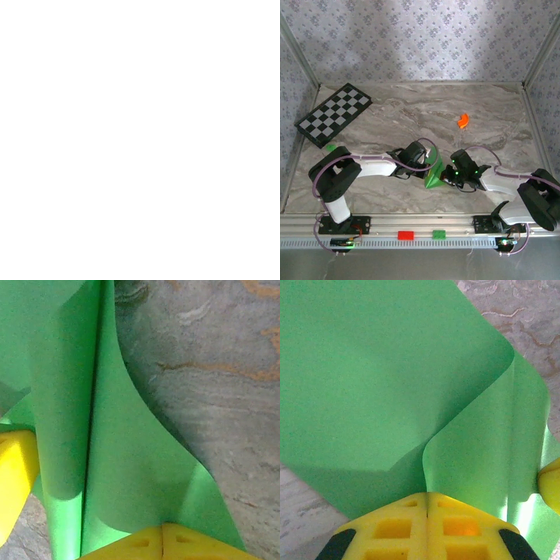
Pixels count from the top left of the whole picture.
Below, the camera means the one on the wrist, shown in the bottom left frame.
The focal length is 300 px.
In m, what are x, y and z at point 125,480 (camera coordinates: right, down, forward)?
(-0.005, 0.019, 0.095)

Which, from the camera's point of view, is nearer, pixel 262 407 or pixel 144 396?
pixel 262 407

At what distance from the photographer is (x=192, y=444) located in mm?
77

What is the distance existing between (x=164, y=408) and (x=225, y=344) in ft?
0.077

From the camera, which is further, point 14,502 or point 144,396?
point 14,502

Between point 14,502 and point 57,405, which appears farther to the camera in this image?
point 14,502

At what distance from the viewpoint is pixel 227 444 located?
71 millimetres

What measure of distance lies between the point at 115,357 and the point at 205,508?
47 millimetres

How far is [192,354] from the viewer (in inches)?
2.77

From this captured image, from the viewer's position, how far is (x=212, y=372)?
0.224 feet

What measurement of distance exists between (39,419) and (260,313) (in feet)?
0.226

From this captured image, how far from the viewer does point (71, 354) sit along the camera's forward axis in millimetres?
83

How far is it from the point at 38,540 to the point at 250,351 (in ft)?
0.476

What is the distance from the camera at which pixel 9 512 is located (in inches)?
4.36

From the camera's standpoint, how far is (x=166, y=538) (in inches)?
3.14

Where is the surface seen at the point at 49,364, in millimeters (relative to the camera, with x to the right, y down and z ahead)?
(-25, -15, 85)

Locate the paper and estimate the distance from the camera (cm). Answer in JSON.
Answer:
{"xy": [119, 449], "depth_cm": 9.2}

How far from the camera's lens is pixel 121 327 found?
0.082 m
